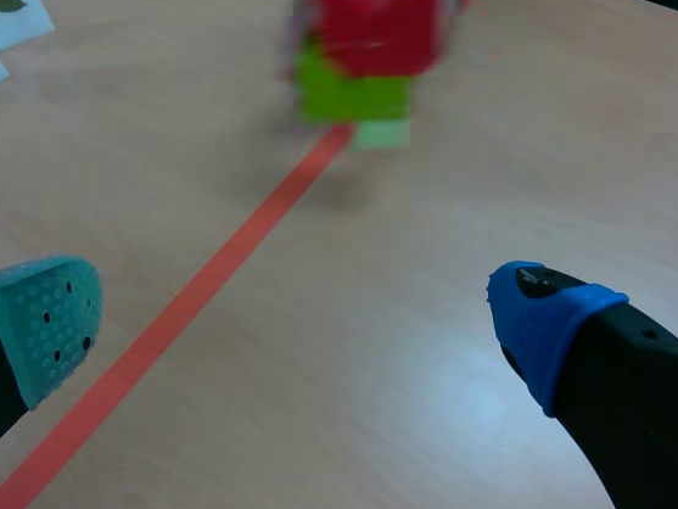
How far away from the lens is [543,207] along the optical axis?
35.2 cm

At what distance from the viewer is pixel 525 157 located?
377 millimetres

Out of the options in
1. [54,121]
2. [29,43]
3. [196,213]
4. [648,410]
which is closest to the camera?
[648,410]

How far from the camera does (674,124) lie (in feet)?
1.29

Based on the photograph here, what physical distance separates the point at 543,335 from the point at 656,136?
38.5cm

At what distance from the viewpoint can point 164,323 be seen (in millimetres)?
307

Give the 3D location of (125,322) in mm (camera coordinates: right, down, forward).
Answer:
(-138, 44, 307)

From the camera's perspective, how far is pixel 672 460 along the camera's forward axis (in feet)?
0.22

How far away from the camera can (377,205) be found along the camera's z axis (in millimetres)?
354

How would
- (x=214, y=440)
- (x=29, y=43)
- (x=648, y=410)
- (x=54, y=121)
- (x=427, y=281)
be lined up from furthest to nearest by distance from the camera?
(x=29, y=43) → (x=54, y=121) → (x=427, y=281) → (x=214, y=440) → (x=648, y=410)

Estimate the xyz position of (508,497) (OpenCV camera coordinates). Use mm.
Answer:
(92, 133, 254)

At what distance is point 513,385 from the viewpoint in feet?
0.94

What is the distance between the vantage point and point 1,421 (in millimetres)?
85

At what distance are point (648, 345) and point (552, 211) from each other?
30.2 cm

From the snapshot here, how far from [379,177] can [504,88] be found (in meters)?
0.15

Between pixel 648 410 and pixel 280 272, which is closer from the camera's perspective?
pixel 648 410

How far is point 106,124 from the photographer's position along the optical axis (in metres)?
0.40

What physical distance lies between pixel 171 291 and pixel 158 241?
0.139ft

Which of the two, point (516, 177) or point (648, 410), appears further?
point (516, 177)

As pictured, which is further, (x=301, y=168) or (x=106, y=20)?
(x=106, y=20)

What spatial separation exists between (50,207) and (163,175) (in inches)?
3.36

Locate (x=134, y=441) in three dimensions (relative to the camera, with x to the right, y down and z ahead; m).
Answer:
(-0.118, 0.108, 0.270)

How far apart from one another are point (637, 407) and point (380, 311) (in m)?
0.24
